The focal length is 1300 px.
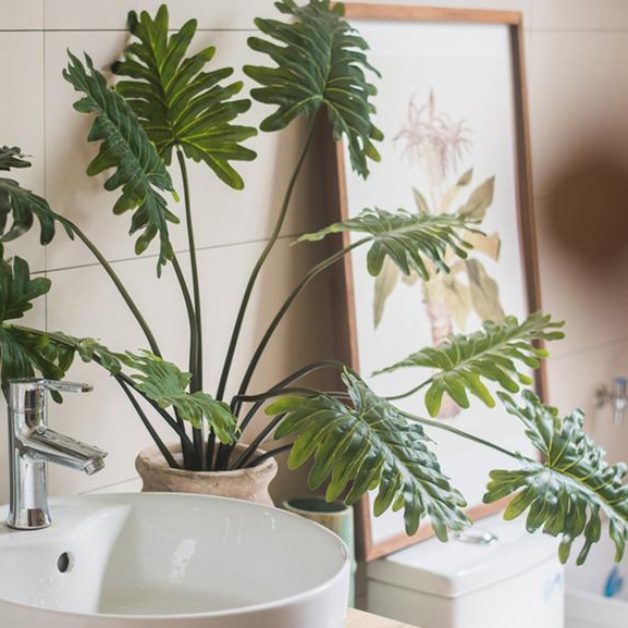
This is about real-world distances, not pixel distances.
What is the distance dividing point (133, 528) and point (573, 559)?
1.47 meters

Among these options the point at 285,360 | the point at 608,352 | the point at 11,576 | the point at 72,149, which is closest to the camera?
the point at 11,576

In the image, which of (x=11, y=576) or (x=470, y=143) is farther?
(x=470, y=143)

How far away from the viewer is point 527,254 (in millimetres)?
2457

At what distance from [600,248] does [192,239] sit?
135 centimetres

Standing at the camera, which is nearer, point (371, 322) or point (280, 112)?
point (280, 112)

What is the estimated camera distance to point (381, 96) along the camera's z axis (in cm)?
212

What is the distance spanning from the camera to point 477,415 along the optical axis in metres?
2.36

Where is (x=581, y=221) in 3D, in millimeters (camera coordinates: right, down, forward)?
(561, -194, 2736)

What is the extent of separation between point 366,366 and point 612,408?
3.16 feet

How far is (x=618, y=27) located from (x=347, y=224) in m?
1.32

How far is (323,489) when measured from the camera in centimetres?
212

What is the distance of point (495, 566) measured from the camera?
211 centimetres

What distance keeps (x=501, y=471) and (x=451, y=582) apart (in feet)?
1.65

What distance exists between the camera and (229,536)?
144cm

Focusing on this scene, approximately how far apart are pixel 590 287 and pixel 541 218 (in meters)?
0.26

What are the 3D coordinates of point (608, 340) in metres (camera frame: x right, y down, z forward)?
(0.64, 0.06, 2.86)

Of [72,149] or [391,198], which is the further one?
[391,198]

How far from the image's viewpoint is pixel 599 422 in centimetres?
284

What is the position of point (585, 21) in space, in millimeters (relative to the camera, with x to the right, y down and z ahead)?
(554, -598, 2658)

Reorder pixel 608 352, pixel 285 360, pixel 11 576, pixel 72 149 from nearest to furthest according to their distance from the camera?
pixel 11 576 < pixel 72 149 < pixel 285 360 < pixel 608 352

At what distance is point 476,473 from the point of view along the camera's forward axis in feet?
7.62

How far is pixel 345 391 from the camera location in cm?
208
